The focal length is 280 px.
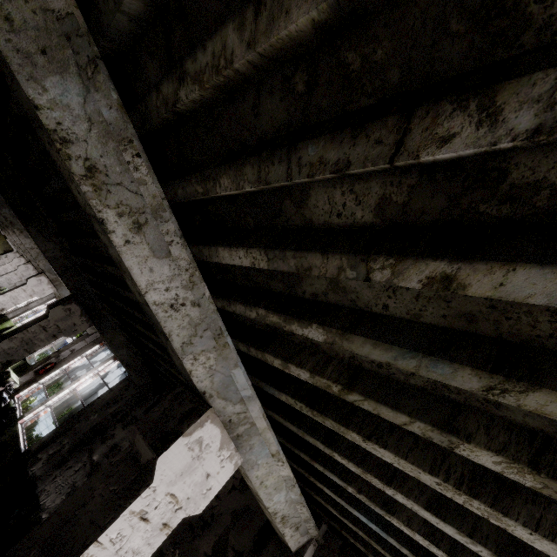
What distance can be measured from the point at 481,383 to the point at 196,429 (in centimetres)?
213

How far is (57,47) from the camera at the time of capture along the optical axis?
151 centimetres

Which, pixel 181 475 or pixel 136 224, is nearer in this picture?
pixel 136 224

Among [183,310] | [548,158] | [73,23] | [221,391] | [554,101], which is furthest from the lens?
[221,391]

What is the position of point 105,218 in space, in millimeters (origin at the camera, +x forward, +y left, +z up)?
(1829, 1135, 392)

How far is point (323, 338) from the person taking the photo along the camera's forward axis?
1817 millimetres

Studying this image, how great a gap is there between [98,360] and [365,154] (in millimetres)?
37036

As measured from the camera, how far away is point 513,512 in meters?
1.53

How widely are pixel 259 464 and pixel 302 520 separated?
1473 millimetres

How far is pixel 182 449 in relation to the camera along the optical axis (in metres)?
2.29

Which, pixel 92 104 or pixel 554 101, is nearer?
pixel 554 101

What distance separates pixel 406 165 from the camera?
1.07 meters

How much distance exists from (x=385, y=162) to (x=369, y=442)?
201cm

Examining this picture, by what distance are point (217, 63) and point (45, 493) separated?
8965 millimetres

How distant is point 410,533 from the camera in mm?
2426

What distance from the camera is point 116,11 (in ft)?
5.08

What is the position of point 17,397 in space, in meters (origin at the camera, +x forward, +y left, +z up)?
(10.12, 9.47, -4.32)

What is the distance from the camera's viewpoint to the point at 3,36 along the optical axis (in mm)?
1419

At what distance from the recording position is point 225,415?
2.71 metres

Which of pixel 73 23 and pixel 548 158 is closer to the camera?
pixel 548 158

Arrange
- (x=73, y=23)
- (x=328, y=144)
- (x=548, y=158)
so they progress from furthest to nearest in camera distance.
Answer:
(x=73, y=23), (x=328, y=144), (x=548, y=158)

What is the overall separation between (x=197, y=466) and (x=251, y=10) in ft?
9.98

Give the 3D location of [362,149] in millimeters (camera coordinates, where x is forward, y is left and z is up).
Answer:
(1044, -315, 484)
